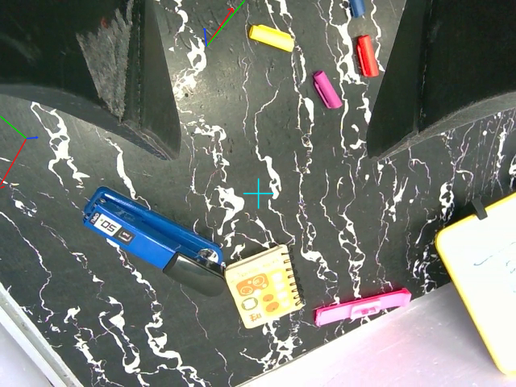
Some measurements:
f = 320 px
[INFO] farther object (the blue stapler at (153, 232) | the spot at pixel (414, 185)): spot at pixel (414, 185)
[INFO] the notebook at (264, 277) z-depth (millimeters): 387
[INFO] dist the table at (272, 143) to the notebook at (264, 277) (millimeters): 164
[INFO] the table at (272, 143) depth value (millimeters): 337
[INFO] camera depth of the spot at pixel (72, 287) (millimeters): 326
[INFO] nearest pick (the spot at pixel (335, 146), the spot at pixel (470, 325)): spot at pixel (335, 146)
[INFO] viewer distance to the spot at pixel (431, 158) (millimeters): 415
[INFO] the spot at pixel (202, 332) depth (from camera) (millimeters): 403
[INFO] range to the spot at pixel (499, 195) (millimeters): 488
